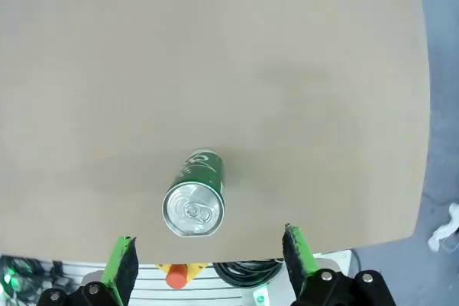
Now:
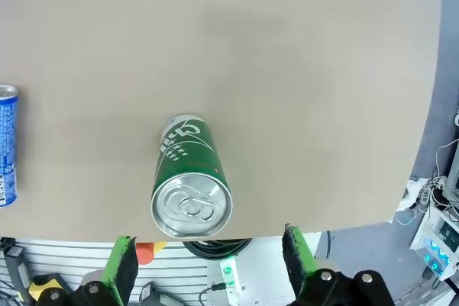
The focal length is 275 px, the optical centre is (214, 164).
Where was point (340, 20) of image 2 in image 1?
[324, 53]
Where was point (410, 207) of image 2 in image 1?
[454, 233]
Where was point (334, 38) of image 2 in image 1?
[321, 70]
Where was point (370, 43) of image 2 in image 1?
[356, 69]
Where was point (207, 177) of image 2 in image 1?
[201, 185]
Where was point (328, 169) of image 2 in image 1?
[335, 189]
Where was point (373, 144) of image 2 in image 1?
[377, 161]
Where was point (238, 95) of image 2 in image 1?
[243, 130]
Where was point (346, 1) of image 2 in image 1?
[327, 35]
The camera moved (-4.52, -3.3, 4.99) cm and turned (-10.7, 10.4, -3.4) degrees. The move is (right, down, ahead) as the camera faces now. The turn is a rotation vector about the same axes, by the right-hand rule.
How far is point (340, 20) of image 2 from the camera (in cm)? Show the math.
Match in image 1: (324, 53)
Lens distortion: too large to triangulate
Depth ~ 25.4 cm
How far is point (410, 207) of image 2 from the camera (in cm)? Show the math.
Match in image 1: (454, 233)
Lens distortion: too large to triangulate
Depth ~ 161.2 cm
